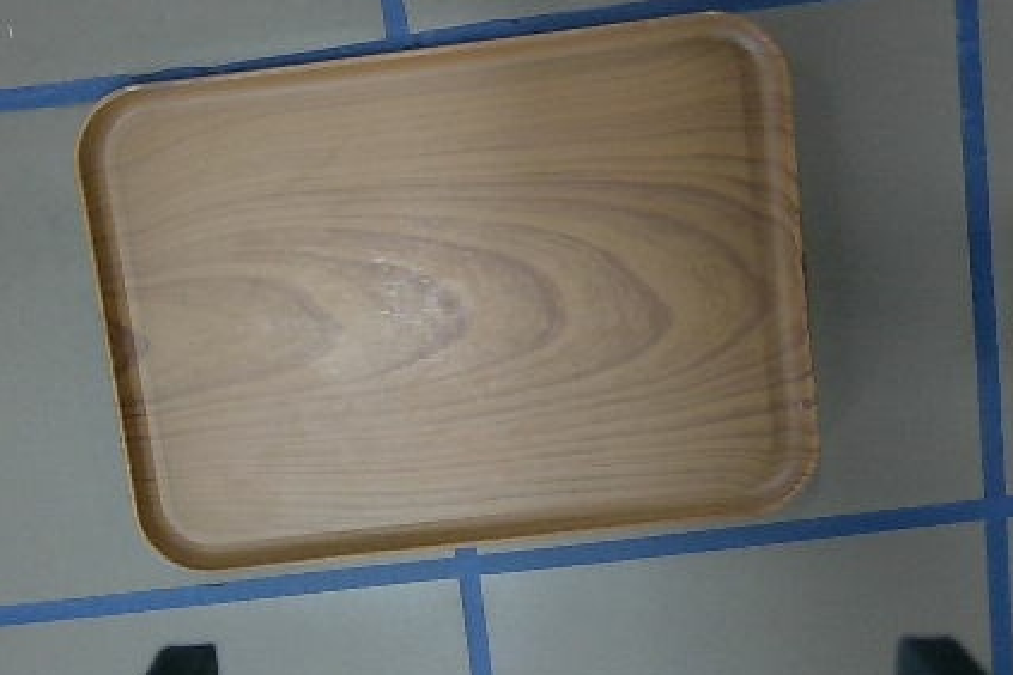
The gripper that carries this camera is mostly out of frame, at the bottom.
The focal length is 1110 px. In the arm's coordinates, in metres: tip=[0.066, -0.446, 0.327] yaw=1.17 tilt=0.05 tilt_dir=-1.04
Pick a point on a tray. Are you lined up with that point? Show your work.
Tray: at (465, 293)
Spot straight below the gripper: (515, 289)
Offset right in the image ≈ -0.022 m
Offset up in the image ≈ -0.001 m
Image right, in the arm's axes = (cos(yaw), sin(yaw)) = (cos(1.17), sin(1.17)) = (0.390, 0.921)
Image up, in the arm's axes = (-sin(yaw), cos(yaw)) = (-0.921, 0.390)
Move = offset right × image right + offset up × image up = -0.022 × (0.390, 0.921) + (-0.001) × (-0.921, 0.390) = (-0.008, -0.021) m
New position = tip + move = (0.066, -0.446) + (-0.008, -0.021) = (0.058, -0.467) m
Distance to move = √((-0.008)² + (-0.021)²) = 0.022 m
Lined up (within 0.02 m)? 0.022 ≥ 0.02, so no
